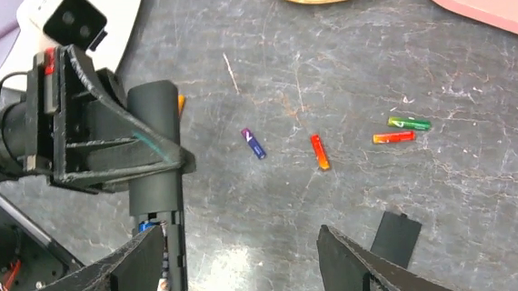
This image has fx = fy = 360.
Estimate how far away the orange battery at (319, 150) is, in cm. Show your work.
Physical span ≈ 4.3 cm
Edge pixels: (314, 134), (325, 169)
Span in the image = √((325 - 314)² + (169 - 134)²) = 37 px
Distance from the camera = focal length × physical span / span in the image = 360 × 4.3 / 37 = 41.8 cm
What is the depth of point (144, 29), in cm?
53.1
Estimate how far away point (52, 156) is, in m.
0.248
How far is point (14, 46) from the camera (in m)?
0.567
